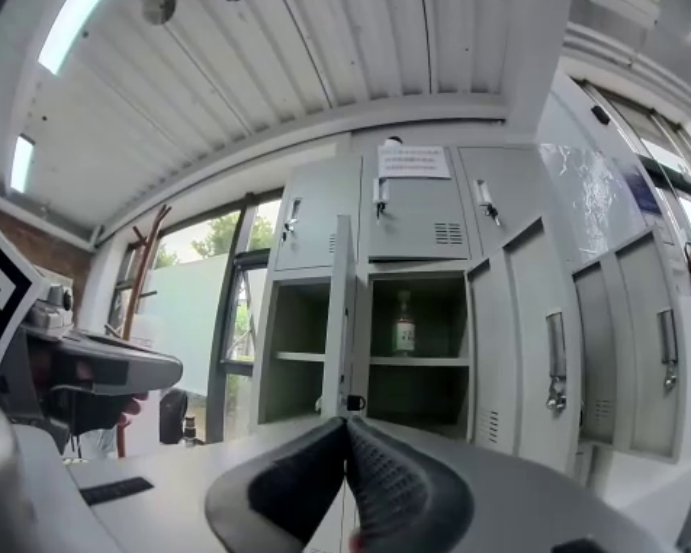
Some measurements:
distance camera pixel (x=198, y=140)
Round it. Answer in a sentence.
Pixel (x=198, y=140) appears at a camera distance of 173 cm.

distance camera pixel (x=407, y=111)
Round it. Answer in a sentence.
Pixel (x=407, y=111) appears at a camera distance of 140 cm.

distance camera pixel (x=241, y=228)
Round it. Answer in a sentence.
Pixel (x=241, y=228) appears at a camera distance of 186 cm.

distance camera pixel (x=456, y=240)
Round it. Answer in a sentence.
Pixel (x=456, y=240) appears at a camera distance of 54 cm.

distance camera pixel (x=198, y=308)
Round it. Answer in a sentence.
Pixel (x=198, y=308) appears at a camera distance of 186 cm.

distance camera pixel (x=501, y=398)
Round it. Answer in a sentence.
Pixel (x=501, y=398) appears at a camera distance of 30 cm.

